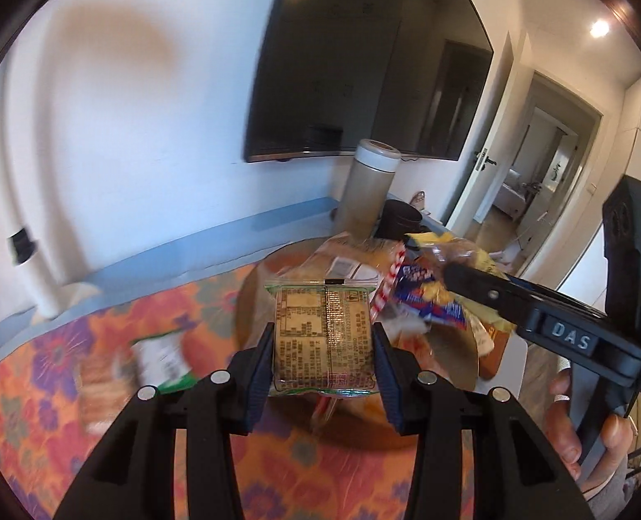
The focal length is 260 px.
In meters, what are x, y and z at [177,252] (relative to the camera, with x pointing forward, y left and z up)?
(0.354, 0.223, 0.012)

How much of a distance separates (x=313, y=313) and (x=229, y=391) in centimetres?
6.5

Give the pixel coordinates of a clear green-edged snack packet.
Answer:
(323, 345)

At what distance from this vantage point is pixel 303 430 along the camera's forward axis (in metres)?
0.20

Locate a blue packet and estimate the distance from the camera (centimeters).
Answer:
(427, 300), 24.3 centimeters

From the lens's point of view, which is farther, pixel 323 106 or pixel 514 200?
pixel 514 200

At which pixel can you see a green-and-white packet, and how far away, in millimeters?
(162, 362), 202 millimeters

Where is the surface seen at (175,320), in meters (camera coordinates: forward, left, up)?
(0.258, 0.170, -0.070)

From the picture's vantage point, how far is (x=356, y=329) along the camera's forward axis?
12.3 cm

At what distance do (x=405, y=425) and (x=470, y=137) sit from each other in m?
1.54

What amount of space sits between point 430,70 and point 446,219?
142.4 centimetres

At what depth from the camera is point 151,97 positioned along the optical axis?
0.705 feet

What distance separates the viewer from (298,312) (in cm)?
12.9

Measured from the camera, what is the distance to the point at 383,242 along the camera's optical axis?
0.901 feet

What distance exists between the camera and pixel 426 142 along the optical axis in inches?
23.05

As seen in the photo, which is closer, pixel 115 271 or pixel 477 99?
pixel 115 271

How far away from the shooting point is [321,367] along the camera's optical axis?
112 millimetres

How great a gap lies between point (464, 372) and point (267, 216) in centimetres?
42.0

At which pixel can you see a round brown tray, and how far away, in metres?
(448,358), 0.222 metres

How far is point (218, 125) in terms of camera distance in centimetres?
31.2

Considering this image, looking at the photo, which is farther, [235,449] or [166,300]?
[166,300]
